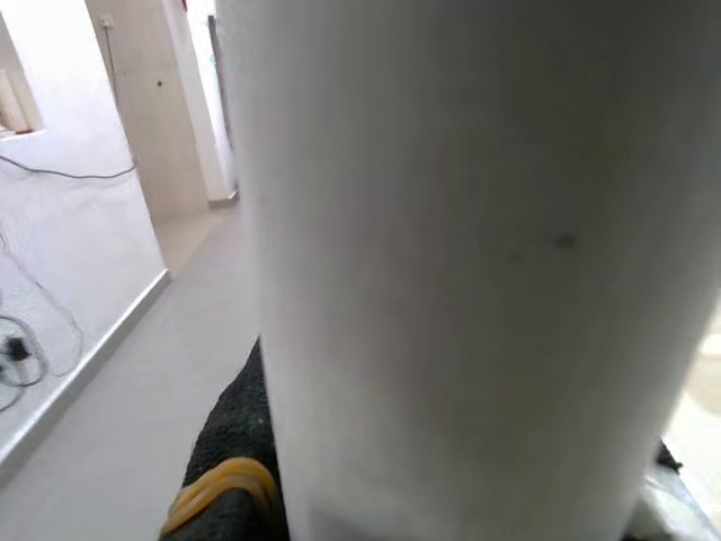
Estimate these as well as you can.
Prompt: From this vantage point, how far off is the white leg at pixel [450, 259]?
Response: 5.0 cm

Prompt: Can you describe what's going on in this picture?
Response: A large, smooth whitish object fills most of the view, held very close to the camera, with dark gripper parts around its lower edges. Behind it on the left is an indoor space with a pale grey floor and white walls. Some cables hang along the wall.

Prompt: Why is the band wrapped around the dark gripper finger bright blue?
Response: It's not blue; it's yellowish-orange.

